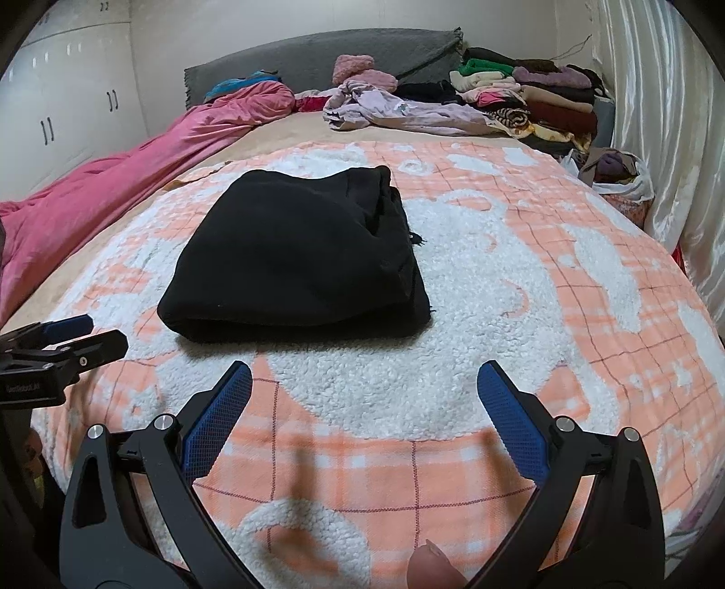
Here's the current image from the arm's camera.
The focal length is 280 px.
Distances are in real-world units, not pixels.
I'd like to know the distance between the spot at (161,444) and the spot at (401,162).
51.6 centimetres
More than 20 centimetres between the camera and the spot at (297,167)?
Yes
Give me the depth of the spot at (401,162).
47.2 centimetres
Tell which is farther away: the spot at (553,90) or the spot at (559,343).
The spot at (553,90)
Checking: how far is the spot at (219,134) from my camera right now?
86.3 centimetres
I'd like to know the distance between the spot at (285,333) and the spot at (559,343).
19.6 centimetres
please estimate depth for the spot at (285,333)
18.9 centimetres
